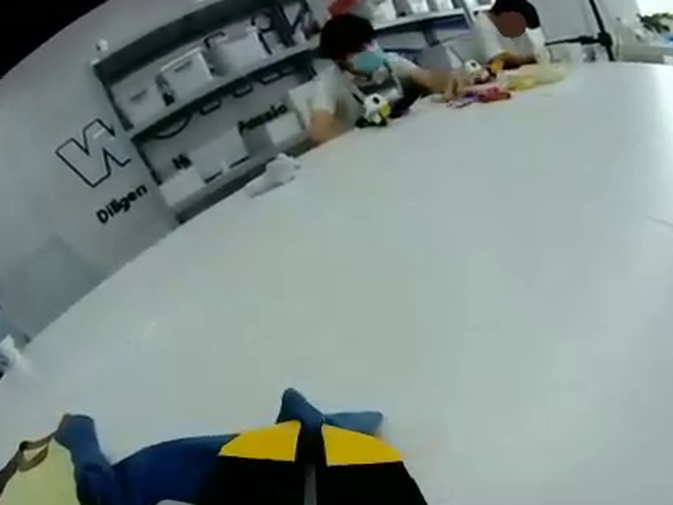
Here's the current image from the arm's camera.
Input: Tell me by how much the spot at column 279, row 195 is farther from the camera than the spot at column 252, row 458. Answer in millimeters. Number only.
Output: 620
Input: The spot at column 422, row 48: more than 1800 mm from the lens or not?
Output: yes
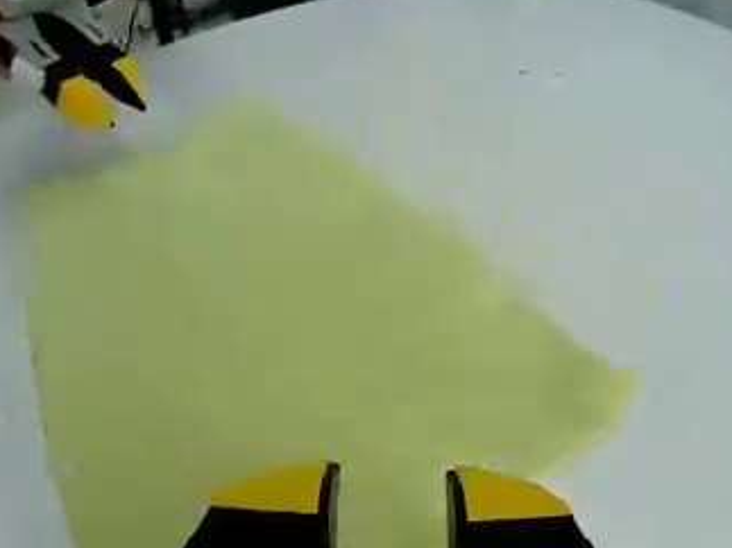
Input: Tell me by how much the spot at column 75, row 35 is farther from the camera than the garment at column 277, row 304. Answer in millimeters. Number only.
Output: 64
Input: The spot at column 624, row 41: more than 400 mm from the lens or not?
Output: yes
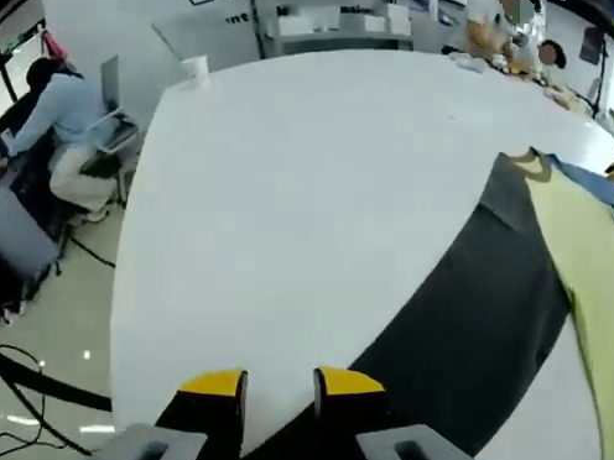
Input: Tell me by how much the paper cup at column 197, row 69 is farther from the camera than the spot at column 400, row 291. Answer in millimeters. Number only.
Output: 351
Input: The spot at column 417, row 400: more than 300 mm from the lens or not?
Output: no
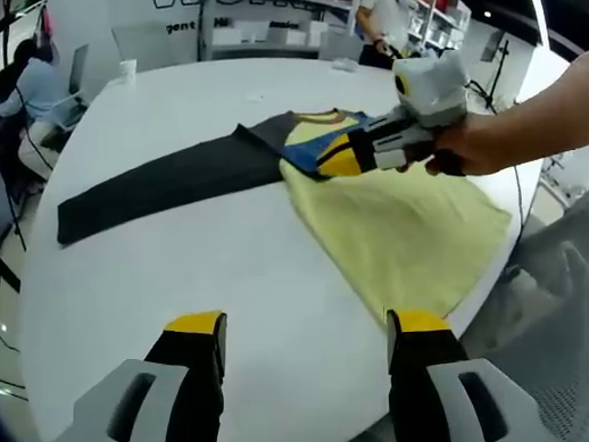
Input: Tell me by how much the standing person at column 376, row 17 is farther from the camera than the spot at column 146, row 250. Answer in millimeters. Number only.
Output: 879
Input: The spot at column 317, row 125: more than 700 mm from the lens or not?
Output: no
